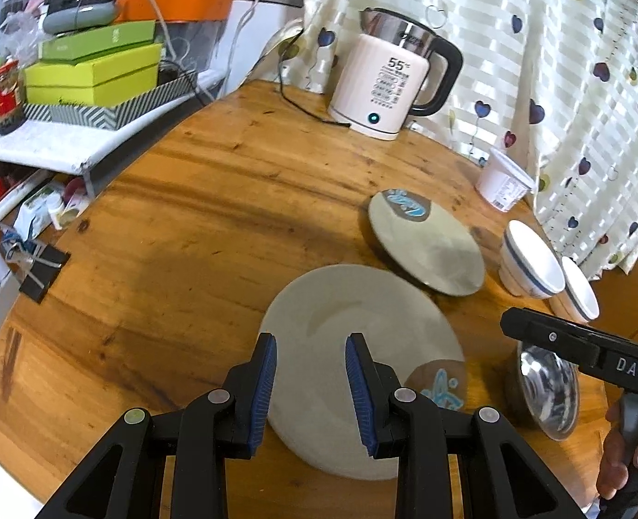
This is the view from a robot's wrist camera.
The camera is separated from the surface at column 294, row 223 by 25.9 cm.
The camera is separated from the surface at column 150, row 61 by 30.7 cm.
The camera is separated from the surface at column 382, row 369 by 9.4 cm.
The camera is separated from the surface at column 309, row 166 by 33.3 cm.
The camera is separated from the surface at column 407, row 329 by 19.9 cm.
The camera is separated from the surface at column 246, row 445 by 6.3 cm.
A straight line from the surface at column 246, row 445 to the surface at column 345, row 154 would be 38.5 cm long.
